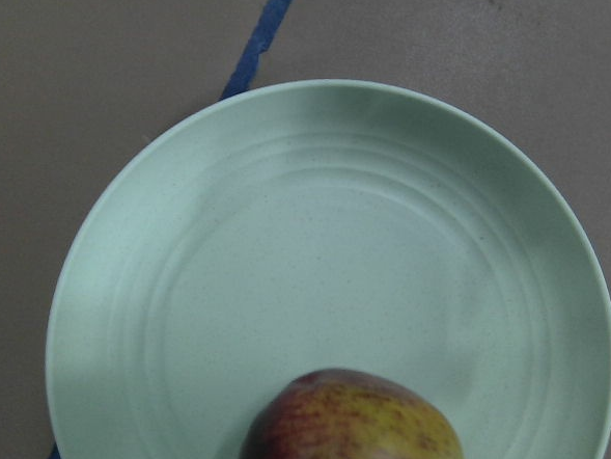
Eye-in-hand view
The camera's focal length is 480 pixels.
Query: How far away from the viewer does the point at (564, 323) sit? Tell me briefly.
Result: About 202 millimetres from the camera.
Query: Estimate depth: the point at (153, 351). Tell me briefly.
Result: Depth: 209 millimetres.
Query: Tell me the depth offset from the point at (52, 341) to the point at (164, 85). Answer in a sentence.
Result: That's about 34 millimetres.
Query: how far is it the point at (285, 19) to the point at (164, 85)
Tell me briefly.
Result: Roughly 65 millimetres in a straight line.
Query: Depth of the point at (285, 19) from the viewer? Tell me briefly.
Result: 226 millimetres or so.
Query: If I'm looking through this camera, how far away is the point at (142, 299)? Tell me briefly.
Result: 210 millimetres.
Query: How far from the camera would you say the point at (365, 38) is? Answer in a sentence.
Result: The point at (365, 38) sits about 225 millimetres away.
